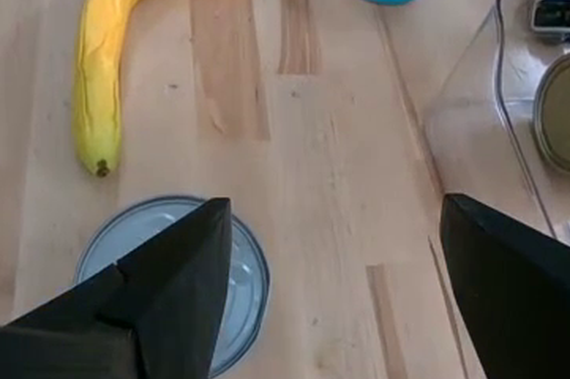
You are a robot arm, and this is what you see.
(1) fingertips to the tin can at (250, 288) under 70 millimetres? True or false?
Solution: False.
